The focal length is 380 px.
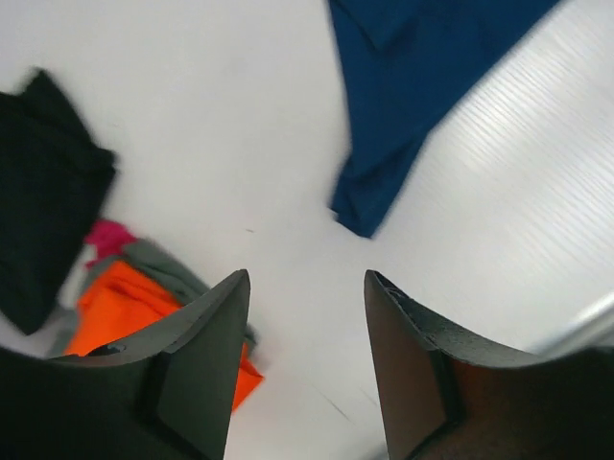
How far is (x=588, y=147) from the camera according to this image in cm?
29.6

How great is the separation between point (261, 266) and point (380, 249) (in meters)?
0.131

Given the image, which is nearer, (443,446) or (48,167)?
(443,446)

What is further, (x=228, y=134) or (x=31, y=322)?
(x=31, y=322)

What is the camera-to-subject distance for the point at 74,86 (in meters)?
0.428

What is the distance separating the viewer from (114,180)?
1.429 feet

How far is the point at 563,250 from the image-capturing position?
12.57 inches

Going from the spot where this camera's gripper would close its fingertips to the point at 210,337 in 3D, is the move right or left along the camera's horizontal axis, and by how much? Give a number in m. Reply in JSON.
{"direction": "left", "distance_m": 0.023}

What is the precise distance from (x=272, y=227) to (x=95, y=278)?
0.198 meters

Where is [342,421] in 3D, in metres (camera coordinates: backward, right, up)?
(-0.429, 0.038, -0.212)

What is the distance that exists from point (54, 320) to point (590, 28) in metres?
0.685

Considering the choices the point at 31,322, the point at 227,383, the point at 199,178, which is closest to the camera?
the point at 227,383

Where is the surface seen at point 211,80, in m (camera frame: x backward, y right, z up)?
(-0.377, -0.098, 0.156)

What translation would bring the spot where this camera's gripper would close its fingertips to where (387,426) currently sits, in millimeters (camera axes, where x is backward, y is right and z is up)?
(40, 25, -39)

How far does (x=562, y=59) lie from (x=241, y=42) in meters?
0.275

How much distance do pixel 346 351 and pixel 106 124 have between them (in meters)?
0.373

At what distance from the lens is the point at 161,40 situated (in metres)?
0.383

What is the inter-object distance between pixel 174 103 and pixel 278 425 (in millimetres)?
392

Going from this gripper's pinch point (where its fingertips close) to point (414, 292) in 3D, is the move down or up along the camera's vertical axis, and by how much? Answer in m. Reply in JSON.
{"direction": "down", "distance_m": 0.038}

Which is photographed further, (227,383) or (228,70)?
(228,70)

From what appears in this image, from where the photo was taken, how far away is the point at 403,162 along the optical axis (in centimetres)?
32.3

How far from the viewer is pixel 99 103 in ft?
1.389

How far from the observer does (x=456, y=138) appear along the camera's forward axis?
0.323 metres

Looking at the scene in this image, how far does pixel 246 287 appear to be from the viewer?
143 mm

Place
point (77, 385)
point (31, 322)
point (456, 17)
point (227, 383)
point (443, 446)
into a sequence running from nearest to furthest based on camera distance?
point (77, 385) < point (443, 446) < point (227, 383) < point (456, 17) < point (31, 322)

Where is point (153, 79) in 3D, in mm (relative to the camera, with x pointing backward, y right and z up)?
(-396, -165, 167)

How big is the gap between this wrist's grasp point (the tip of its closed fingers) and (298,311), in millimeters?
270
